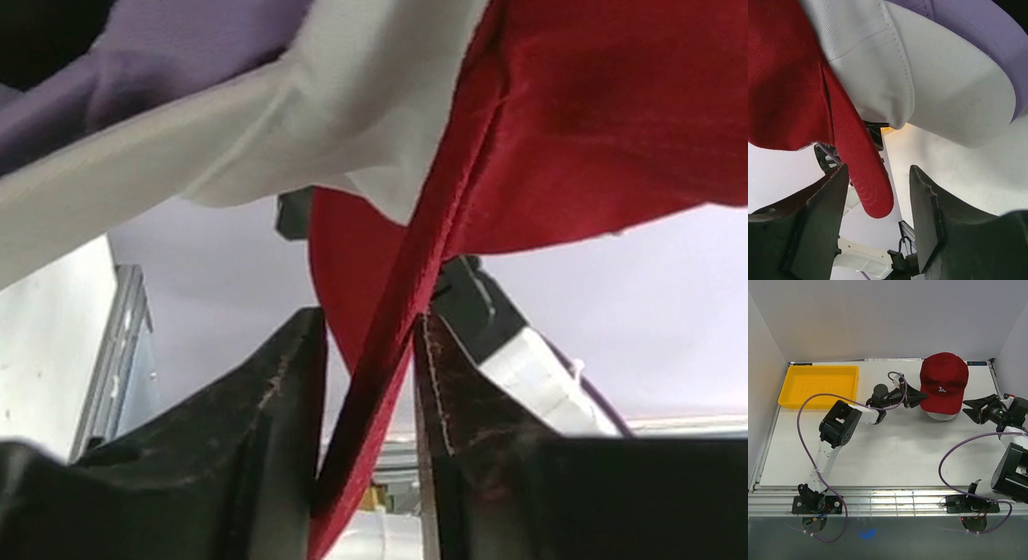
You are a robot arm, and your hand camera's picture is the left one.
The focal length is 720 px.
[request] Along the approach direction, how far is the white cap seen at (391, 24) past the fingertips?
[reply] around 0.011 meters
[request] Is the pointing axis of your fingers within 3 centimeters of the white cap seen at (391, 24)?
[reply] nope
